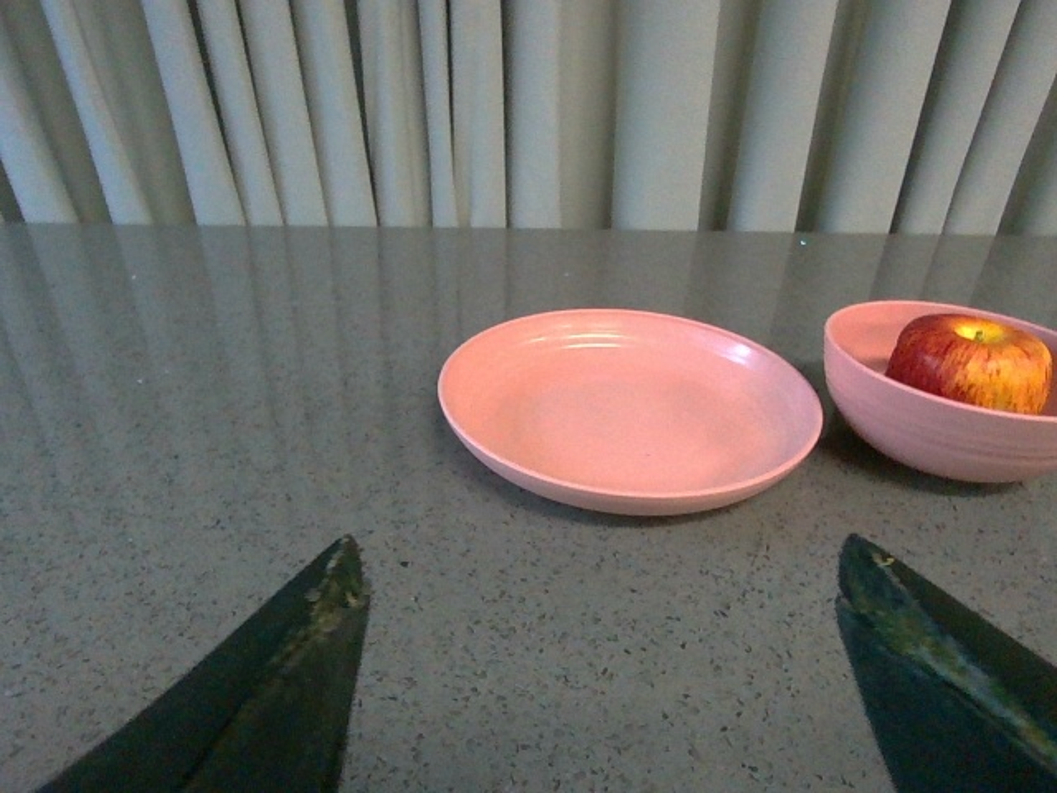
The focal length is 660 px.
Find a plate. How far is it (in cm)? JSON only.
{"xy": [628, 405], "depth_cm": 37.2}
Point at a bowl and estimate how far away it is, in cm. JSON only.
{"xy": [927, 438], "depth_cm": 29.0}
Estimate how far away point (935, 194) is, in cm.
69.9
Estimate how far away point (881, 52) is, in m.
0.624
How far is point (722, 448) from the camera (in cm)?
33.5
